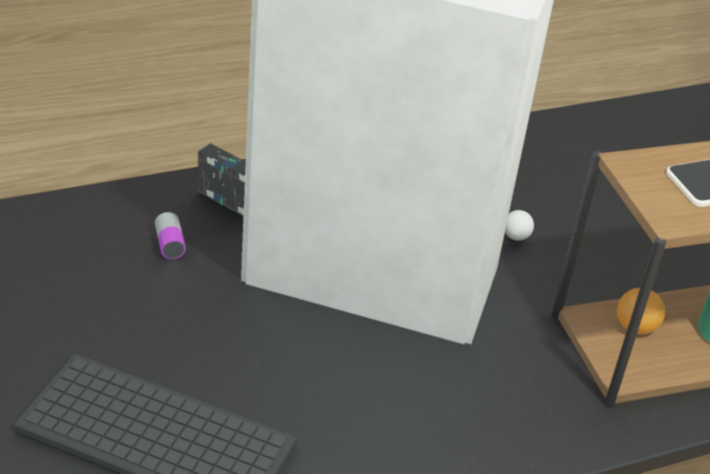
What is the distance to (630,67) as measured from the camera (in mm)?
4001

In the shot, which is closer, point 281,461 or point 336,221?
point 281,461

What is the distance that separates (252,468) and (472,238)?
38.0 centimetres

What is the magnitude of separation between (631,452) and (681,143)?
0.69 meters

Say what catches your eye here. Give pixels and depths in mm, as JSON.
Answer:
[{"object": "box", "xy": [222, 177], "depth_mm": 1786}, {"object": "ball", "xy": [519, 225], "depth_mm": 1786}]

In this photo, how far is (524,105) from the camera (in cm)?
148.0

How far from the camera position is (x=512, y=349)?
1642mm

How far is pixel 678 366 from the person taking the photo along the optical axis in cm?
162.5

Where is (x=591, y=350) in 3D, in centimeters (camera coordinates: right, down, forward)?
(30.6, 14.7, 163.3)

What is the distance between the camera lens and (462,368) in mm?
1607

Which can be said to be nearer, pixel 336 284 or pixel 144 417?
pixel 144 417

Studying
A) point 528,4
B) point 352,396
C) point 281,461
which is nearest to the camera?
point 528,4

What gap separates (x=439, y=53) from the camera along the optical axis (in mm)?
1392

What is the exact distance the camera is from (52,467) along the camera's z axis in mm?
1430

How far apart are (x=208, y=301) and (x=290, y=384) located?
18.0cm

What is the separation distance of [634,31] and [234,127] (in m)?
1.46

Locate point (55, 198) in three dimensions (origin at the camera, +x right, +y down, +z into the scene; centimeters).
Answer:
(-42.6, -5.4, 179.6)

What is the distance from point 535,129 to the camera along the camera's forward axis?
6.682 ft
